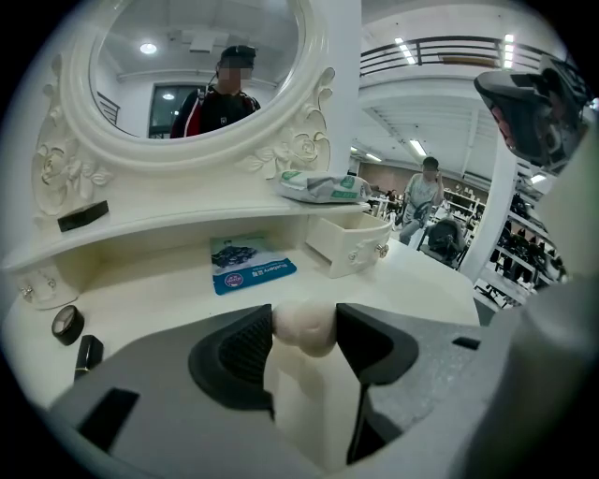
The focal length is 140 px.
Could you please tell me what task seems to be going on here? Gripping a rounded cream object at a vanity
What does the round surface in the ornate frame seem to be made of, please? It seems to be made of reflective mirror glass.
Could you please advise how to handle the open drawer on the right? Push its front gently to close it
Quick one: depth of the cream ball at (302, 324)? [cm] The cream ball at (302, 324) appears at a camera distance of 8.0 cm.
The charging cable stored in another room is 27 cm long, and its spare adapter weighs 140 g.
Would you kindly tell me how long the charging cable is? 27 cm
